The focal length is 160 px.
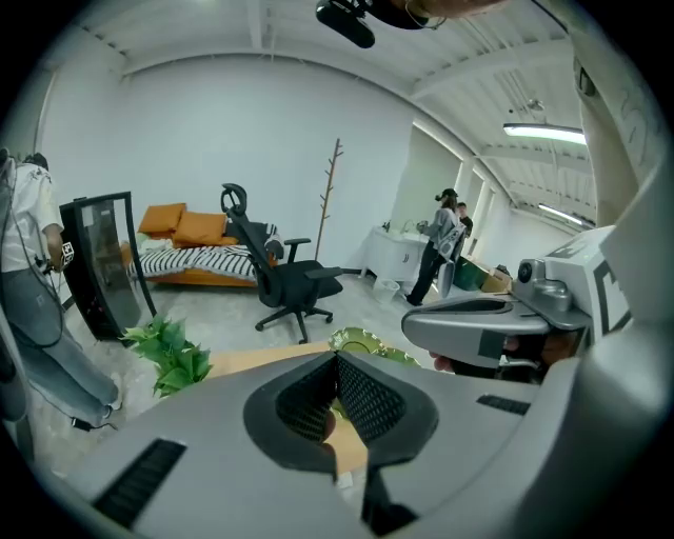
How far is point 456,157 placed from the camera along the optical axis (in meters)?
2.204

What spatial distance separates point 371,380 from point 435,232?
1997 mm

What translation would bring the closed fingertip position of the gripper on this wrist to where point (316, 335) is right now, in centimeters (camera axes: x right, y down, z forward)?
(-16.9, 49.6, 119.6)

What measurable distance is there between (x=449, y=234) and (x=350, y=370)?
1.990 m

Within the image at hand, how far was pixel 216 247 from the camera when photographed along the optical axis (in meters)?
1.452

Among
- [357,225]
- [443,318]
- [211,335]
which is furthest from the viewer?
[357,225]

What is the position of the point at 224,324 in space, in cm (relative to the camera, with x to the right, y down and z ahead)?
(-92.6, 45.0, 114.6)

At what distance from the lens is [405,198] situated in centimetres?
222.6

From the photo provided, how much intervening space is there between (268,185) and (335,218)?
35.85 inches

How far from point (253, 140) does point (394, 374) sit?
214.9 cm

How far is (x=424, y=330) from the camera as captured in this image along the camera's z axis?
0.099m

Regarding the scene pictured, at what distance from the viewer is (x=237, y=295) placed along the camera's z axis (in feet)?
4.912

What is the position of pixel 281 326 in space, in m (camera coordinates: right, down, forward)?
(-0.458, 0.477, 1.286)

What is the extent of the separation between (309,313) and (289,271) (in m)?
0.413

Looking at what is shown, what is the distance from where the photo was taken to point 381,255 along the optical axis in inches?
82.77

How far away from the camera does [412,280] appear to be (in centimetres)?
234.5

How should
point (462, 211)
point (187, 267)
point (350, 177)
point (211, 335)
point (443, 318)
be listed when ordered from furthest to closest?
point (462, 211), point (350, 177), point (187, 267), point (211, 335), point (443, 318)

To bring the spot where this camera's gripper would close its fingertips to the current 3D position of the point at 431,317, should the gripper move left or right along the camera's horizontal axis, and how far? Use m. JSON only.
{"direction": "right", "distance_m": 0.059}

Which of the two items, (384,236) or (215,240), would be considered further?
(384,236)

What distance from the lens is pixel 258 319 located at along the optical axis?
1.298 m

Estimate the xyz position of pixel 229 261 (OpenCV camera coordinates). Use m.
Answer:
(-0.995, -0.091, 1.335)

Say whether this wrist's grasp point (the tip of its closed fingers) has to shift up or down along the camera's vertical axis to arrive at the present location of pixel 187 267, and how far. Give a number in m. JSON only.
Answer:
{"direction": "up", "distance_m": 0.084}

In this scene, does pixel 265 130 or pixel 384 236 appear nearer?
pixel 265 130

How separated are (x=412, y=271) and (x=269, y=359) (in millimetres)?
2220

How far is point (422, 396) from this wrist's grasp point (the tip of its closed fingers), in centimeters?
6.5

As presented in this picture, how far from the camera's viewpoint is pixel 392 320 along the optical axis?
167.6 centimetres
